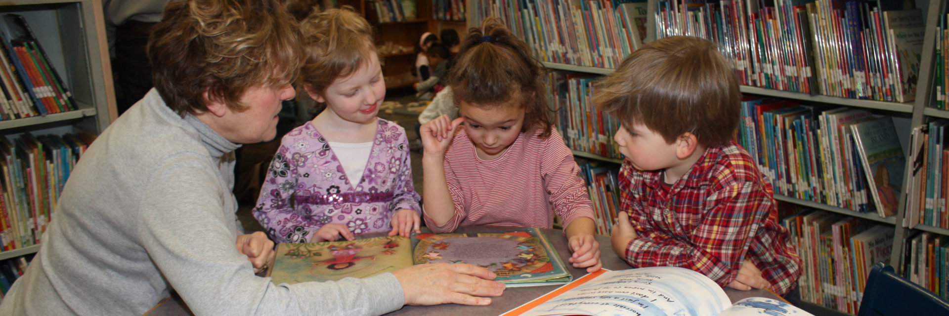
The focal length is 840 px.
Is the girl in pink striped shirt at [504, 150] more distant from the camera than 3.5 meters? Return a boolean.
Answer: false
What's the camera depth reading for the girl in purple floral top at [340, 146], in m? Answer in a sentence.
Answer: From the viewpoint of this photo, the girl in purple floral top at [340, 146] is 1.54 meters away.
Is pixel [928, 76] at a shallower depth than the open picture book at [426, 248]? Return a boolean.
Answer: false
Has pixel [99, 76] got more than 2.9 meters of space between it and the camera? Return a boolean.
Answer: false
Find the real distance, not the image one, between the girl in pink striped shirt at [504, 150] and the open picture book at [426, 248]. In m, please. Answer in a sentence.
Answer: A straight line from the girl in pink striped shirt at [504, 150] to the open picture book at [426, 248] would be 0.40 meters long.
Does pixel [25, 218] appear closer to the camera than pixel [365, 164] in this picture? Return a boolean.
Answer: false
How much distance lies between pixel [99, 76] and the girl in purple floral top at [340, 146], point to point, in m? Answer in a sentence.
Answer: A straight line from pixel [99, 76] to the girl in purple floral top at [340, 146] would be 0.75 meters long.
